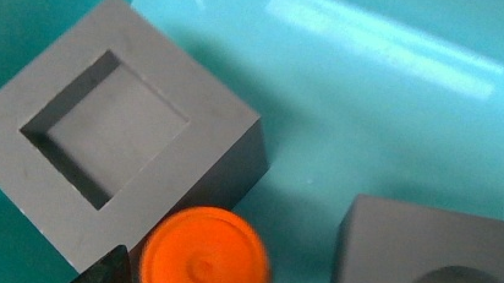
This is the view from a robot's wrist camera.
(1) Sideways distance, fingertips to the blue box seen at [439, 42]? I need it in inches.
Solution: Maybe 3 inches to the right.
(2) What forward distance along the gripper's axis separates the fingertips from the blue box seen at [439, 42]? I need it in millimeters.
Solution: 206 millimeters in the pointing direction.
